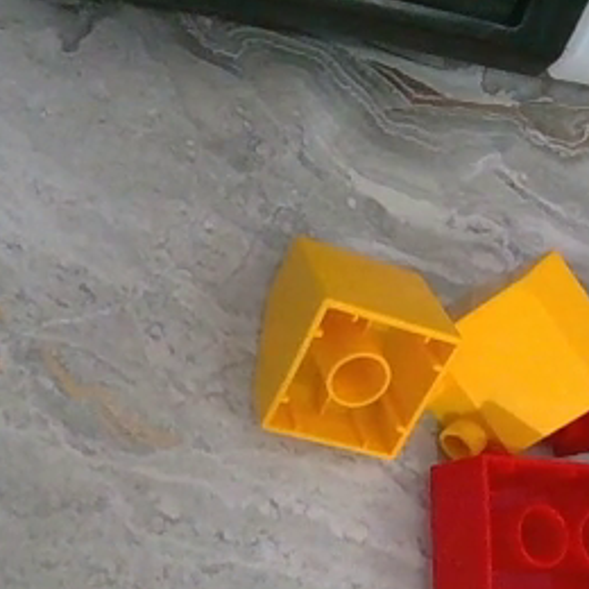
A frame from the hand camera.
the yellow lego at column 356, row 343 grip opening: 3.7 cm
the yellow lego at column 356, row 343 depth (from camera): 17.6 cm
